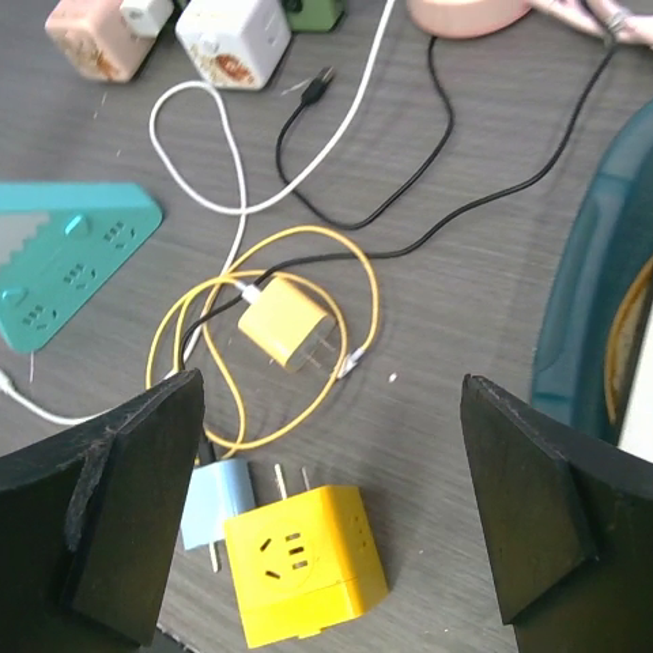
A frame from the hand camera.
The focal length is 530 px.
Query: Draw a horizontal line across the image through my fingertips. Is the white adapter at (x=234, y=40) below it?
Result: No.
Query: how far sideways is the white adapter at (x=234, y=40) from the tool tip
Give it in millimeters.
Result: Close to 70 mm left.
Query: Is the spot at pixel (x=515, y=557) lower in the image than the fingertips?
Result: Yes.
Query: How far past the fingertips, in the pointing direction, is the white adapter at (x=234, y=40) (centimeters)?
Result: Looks like 30.3 cm.
